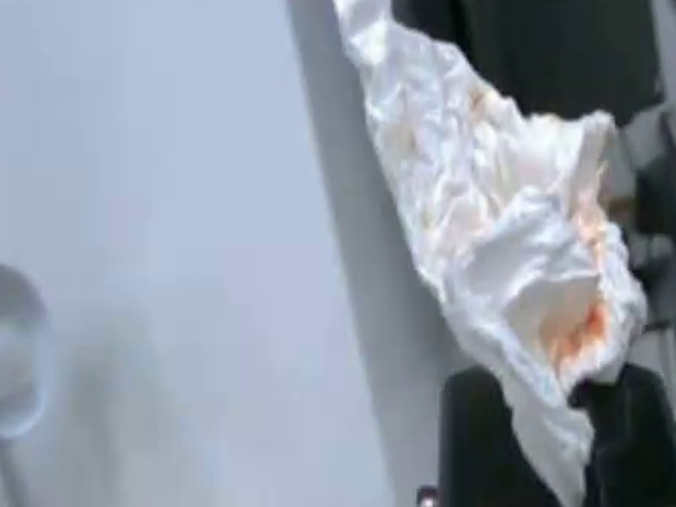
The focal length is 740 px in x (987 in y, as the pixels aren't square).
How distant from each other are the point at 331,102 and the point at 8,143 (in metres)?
0.390

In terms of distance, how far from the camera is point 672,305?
171.5 cm

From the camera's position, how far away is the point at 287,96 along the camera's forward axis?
725 mm

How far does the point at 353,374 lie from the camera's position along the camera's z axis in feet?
2.402

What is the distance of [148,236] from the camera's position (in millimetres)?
833

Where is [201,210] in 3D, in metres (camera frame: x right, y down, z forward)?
(-0.133, -0.031, 0.792)

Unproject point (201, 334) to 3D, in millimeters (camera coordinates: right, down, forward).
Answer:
(-140, 66, 816)

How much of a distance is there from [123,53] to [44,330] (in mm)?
222

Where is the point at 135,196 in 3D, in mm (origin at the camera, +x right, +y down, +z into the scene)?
(-205, -42, 831)

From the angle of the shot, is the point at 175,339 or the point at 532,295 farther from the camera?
the point at 175,339

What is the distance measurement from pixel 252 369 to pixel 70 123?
0.280 m

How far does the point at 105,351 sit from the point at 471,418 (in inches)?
32.38

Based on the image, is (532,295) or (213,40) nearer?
(532,295)

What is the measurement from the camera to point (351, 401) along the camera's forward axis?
2.419 feet

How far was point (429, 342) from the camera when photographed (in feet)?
2.724

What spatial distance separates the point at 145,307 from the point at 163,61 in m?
0.200

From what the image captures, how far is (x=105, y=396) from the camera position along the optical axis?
898mm

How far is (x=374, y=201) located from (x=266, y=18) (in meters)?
0.169

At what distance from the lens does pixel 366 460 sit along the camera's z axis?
0.738m

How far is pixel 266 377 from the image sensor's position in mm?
782
